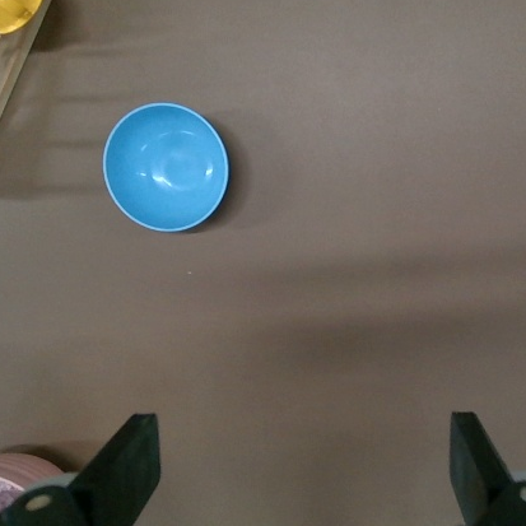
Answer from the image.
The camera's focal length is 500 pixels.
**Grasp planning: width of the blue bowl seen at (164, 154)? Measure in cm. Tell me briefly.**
Edge to edge, the blue bowl seen at (164, 154) spans 13.2 centimeters.

